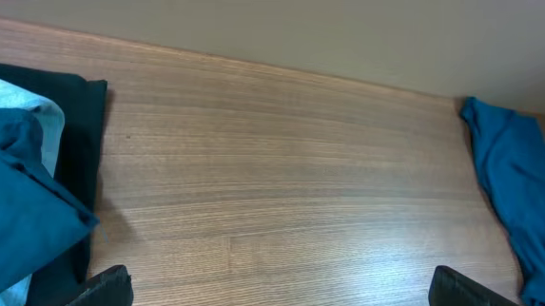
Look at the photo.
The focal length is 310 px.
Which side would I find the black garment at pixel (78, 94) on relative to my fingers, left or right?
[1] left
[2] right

1

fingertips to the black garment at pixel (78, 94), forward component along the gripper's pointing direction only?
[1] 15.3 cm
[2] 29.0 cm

2

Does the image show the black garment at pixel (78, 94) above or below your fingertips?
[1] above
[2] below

1

